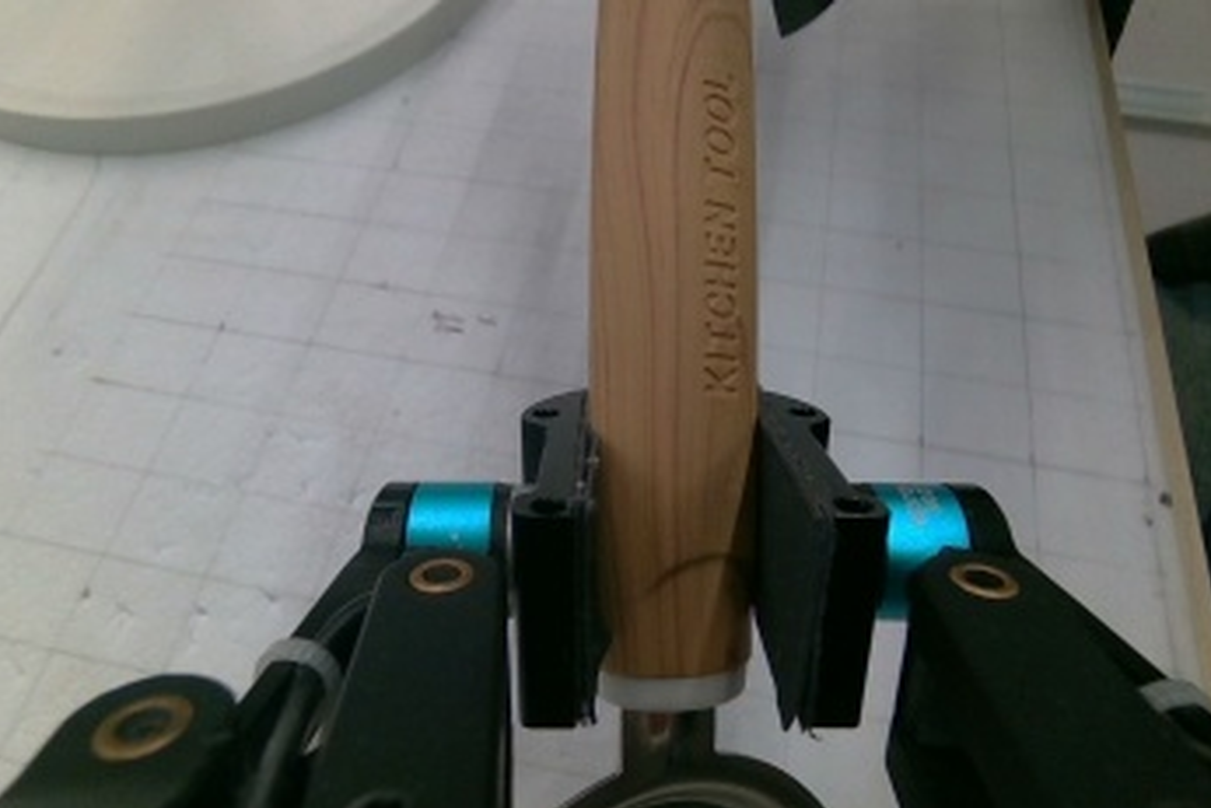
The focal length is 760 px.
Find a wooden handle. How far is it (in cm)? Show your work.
Location: (673, 393)
Endpoints: (593, 355), (754, 355)
Apparent size = 754 − 593 = 161 px
Real size ≈ 1.9 cm
Distance = focal length × real size ÷ apparent size = 760 × 1.9 ÷ 161 = 9.0 cm
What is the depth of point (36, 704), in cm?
14.5
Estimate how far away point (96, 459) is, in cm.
17.0
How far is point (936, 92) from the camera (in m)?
0.220
